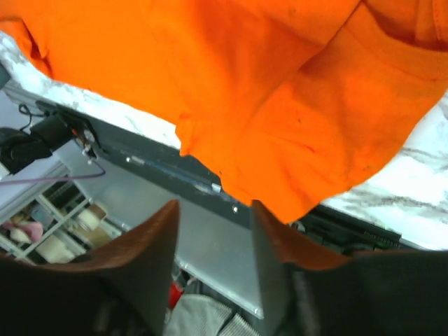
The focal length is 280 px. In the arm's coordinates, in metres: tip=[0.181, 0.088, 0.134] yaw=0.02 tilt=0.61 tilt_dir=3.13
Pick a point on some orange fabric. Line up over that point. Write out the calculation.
Orange fabric: pixel (295, 97)
Going straight down, the gripper lands at: (303, 100)
Offset right in the image ≈ -0.007 m
Offset up in the image ≈ -0.001 m
Image right, in the arm's axes = (cos(yaw), sin(yaw)) = (cos(0.02), sin(0.02)) = (1.000, 0.020)
Image up, in the arm's axes = (-sin(yaw), cos(yaw)) = (-0.020, 1.000)
Move = offset right * image right + offset up * image up = -0.007 * (1.000, 0.020) + (-0.001) * (-0.020, 1.000) = (-0.007, -0.001) m
Goal = tip + move = (0.181, 0.088) + (-0.007, -0.001) = (0.174, 0.087) m
Distance to move = sqrt((-0.007)^2 + (-0.001)^2) = 0.007 m
Lined up before moving (within 0.02 m)? 0.007 < 0.02, so yes
